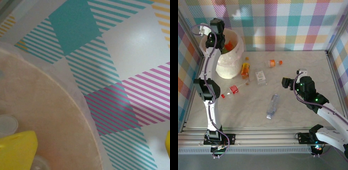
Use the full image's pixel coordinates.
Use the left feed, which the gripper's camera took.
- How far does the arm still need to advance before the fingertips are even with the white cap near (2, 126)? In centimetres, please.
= 7.9
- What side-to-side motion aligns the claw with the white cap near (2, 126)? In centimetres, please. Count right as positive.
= -13.5
